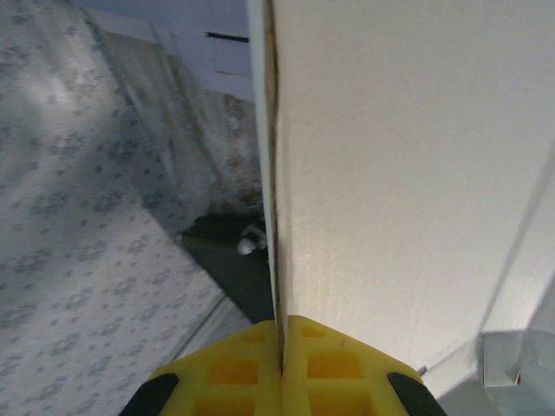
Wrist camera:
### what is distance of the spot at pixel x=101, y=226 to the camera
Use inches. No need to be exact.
22 in

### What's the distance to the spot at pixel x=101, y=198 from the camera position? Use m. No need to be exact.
0.53 m

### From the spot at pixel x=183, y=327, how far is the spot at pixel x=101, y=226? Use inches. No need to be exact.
16 in

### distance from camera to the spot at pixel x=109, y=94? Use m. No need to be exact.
0.48 m

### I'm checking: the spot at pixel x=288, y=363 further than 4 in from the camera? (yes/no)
No

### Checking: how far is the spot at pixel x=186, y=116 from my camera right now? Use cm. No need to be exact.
42 cm

